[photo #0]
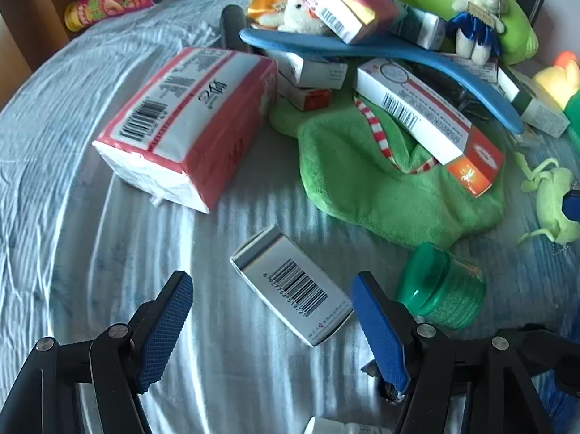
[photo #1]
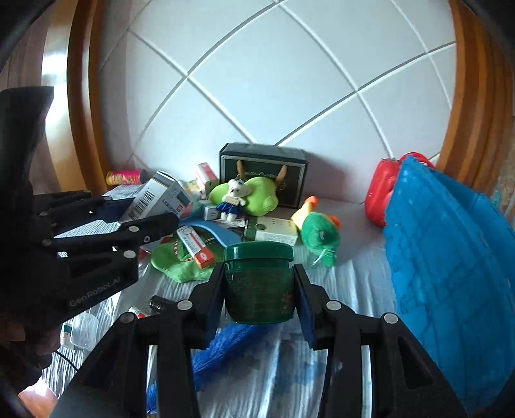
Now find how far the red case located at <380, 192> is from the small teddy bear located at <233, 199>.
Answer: approx. 0.479 meters
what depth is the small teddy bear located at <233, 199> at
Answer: approx. 0.527 meters
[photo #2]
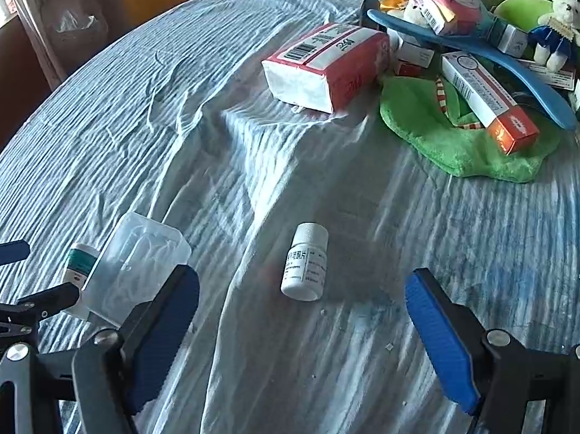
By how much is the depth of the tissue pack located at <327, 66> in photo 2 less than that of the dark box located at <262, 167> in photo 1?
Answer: 0.309 meters
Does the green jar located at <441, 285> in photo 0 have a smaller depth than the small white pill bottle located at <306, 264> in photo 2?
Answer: yes
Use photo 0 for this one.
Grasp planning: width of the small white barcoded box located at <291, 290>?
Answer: approx. 0.031 meters
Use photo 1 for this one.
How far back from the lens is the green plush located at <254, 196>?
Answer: approx. 0.535 meters
